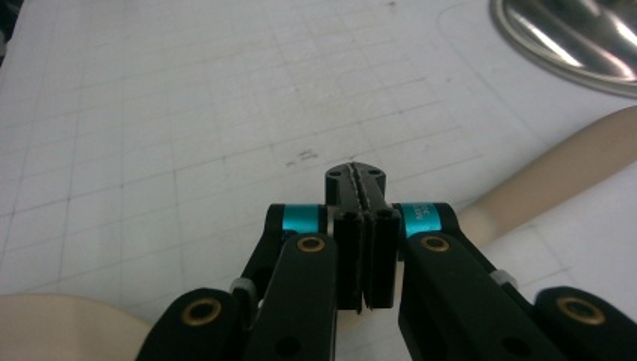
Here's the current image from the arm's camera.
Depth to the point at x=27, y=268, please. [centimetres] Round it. 13 centimetres.
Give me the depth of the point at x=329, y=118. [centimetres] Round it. 17 centimetres.
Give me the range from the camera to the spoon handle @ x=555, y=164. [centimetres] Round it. 14 centimetres.
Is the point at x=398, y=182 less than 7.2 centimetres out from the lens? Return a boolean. False
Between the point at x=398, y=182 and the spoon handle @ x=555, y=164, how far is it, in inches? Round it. 3 inches.
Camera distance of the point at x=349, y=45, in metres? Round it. 0.21 metres.
